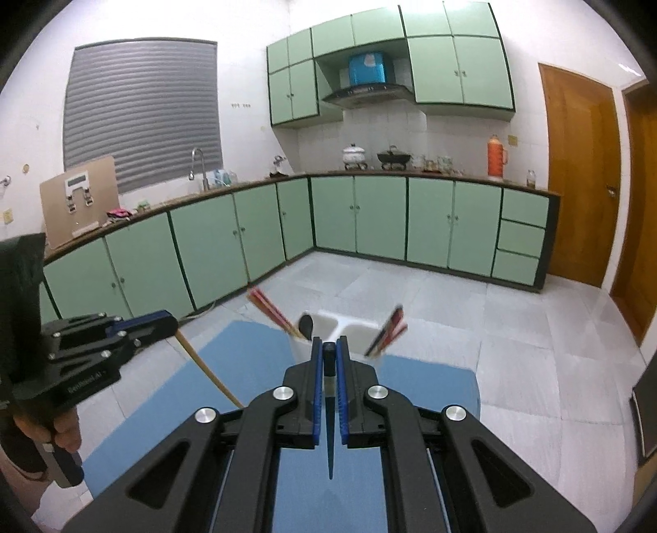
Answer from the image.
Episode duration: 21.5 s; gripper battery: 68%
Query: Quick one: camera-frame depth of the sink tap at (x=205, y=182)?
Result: 1.8 m.
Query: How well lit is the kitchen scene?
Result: The kitchen is brightly and fairly evenly lit.
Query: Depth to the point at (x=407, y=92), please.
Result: 1.6 m.
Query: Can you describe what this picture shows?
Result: A wide-angle view of a kitchen with green cabinets, where black gripper jaws are in front of a blue surface with a white holder containing chopsticks and other utensils.
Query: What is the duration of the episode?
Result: 21.5 s
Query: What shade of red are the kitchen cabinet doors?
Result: They are green, not red.
